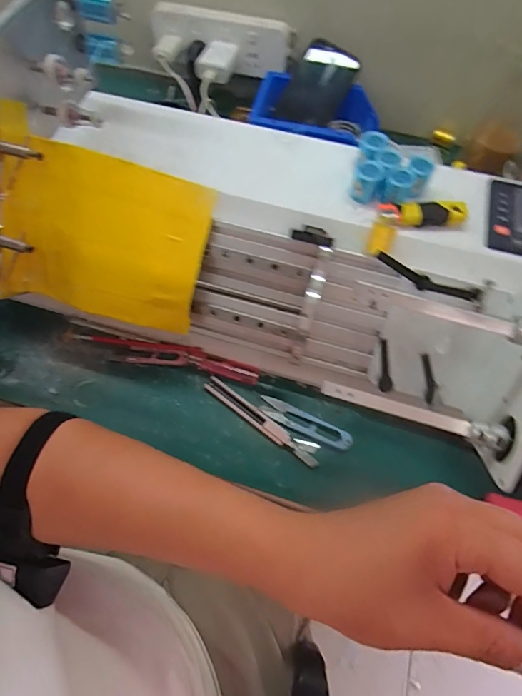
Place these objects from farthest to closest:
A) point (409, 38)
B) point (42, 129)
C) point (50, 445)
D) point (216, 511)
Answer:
point (409, 38) → point (42, 129) → point (50, 445) → point (216, 511)

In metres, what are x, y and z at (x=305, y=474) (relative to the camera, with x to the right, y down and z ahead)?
(0.045, 0.127, 0.429)

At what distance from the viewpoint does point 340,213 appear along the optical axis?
0.41 meters

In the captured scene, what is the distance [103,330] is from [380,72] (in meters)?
0.53

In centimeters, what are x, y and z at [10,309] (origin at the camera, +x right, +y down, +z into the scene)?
(-29.5, -4.5, 49.2)

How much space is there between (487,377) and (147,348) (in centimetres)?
34.1

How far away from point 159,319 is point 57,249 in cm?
11.9

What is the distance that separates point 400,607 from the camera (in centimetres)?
21.3

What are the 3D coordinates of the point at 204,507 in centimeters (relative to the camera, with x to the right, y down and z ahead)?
(-3.5, 9.9, 26.4)

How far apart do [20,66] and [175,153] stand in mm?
149

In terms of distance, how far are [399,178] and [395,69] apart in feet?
1.08

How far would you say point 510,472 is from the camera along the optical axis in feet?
1.00

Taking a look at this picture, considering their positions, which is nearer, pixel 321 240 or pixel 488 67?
pixel 321 240

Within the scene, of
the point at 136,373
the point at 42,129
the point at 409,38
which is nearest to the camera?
the point at 42,129

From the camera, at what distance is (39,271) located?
41.7cm

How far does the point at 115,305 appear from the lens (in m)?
0.41

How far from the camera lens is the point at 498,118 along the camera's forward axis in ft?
1.91

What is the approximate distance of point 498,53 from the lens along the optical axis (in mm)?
580

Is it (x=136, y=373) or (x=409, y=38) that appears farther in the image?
(x=409, y=38)

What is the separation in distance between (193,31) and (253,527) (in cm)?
67.8

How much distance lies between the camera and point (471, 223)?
40.2 cm

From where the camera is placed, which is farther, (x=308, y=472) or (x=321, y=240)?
(x=308, y=472)

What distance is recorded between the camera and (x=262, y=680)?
0.45m
